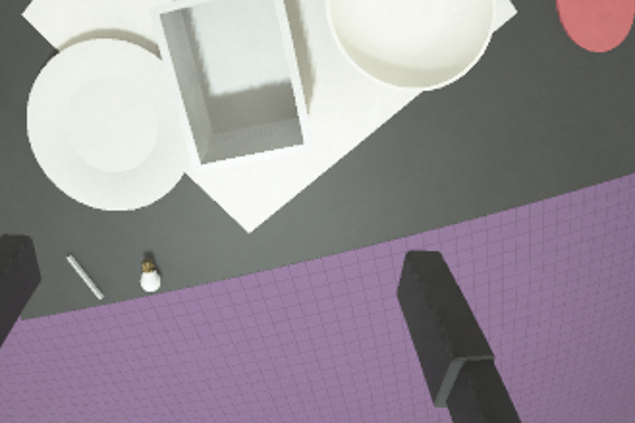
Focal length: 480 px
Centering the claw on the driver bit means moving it 7.3 inches to the left and 9.2 inches down.
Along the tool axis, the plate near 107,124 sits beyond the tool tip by 12.4 inches.
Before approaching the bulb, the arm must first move 4.2 inches to the left and 8.7 inches down.
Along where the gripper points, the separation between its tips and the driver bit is 12.3 inches.
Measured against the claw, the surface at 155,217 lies left.
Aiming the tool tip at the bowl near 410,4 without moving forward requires 5.4 inches to the right and 2.0 inches up.
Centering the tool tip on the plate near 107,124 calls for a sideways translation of 5.3 inches to the left.
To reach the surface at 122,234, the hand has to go left.
